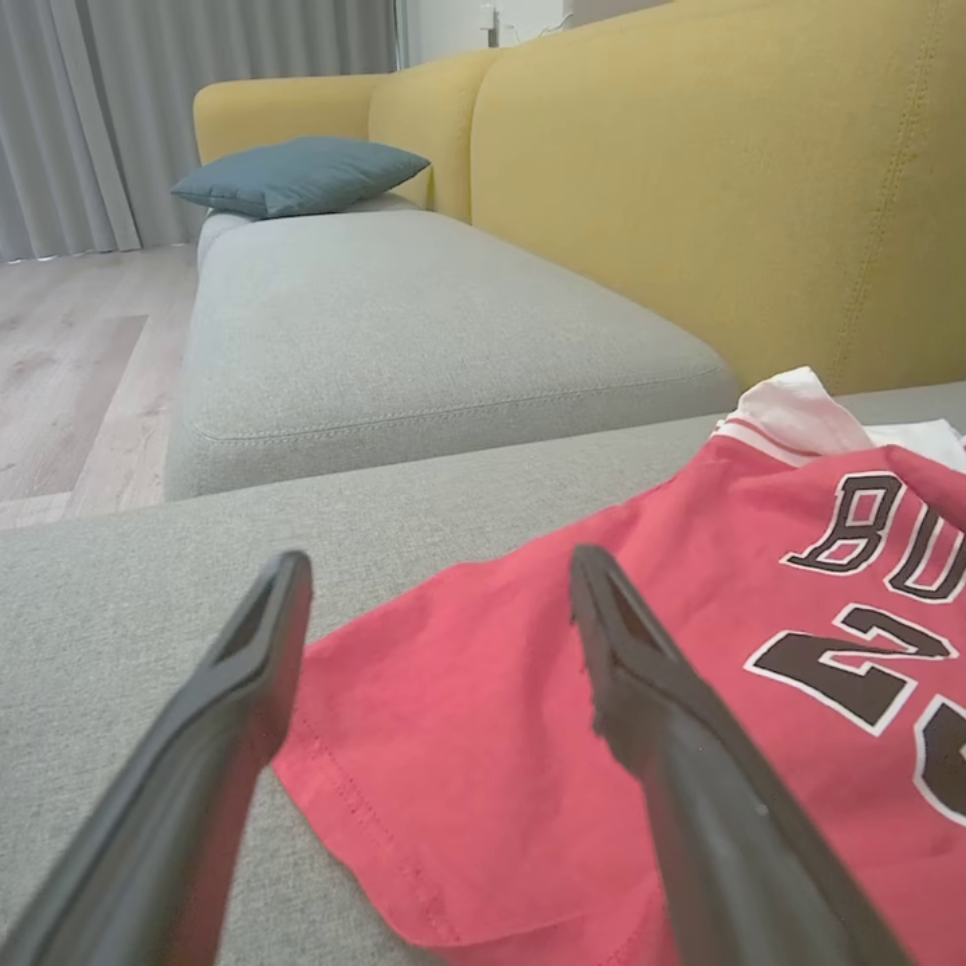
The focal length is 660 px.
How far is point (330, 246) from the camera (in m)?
1.087
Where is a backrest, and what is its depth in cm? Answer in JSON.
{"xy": [820, 169], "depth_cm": 57.3}
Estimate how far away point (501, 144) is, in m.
1.283
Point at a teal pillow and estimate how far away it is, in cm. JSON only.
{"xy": [307, 176], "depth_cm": 150.4}
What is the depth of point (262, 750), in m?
0.080
